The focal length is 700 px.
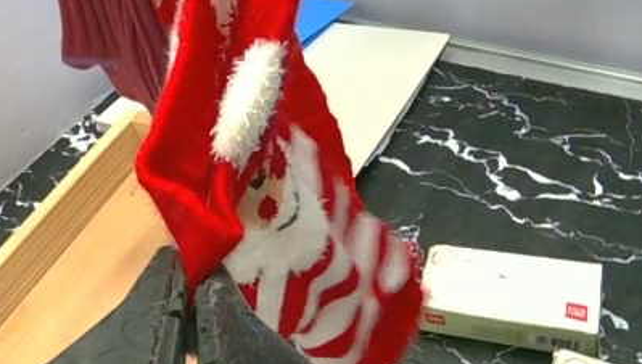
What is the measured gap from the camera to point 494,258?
505 mm

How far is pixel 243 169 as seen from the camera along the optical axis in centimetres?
13.4

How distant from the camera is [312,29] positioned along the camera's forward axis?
0.793 metres

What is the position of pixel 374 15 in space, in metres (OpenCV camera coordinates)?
(0.058, -0.193, 0.830)

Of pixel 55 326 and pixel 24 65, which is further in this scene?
pixel 24 65

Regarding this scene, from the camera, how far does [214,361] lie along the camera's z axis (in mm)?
86

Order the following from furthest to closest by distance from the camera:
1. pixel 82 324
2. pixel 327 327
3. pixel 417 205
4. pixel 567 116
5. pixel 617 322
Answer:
1. pixel 567 116
2. pixel 417 205
3. pixel 82 324
4. pixel 617 322
5. pixel 327 327

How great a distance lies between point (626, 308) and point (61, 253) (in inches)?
17.76

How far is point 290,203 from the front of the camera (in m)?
0.148

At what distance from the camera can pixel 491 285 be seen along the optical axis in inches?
19.28

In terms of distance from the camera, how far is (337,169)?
0.518 feet

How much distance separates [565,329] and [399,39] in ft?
1.261

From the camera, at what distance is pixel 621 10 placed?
0.664 metres

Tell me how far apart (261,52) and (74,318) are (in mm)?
490

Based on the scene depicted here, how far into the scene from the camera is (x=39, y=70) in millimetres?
711

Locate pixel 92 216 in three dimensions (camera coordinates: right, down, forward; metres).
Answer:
(-0.217, 0.033, 0.637)

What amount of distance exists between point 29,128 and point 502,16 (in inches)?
19.94

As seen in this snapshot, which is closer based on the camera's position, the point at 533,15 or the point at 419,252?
the point at 419,252

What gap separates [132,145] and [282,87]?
56.6 centimetres

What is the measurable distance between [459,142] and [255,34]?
524mm

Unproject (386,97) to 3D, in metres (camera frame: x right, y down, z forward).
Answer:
(0.060, -0.081, 0.688)

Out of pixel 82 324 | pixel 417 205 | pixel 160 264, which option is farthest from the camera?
pixel 417 205

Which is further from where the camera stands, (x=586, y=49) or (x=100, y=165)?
(x=586, y=49)
